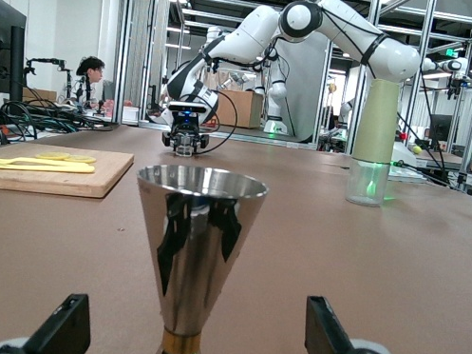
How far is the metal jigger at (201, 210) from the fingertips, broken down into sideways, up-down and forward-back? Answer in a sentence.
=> To touch the metal jigger at (201, 210), the robot must shift its gripper 0.2 in to the right, 2.0 in up and 1.8 in back.
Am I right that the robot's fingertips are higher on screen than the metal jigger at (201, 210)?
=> No.
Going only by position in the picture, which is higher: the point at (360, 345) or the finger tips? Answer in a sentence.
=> In the picture, the finger tips appear higher than the point at (360, 345).
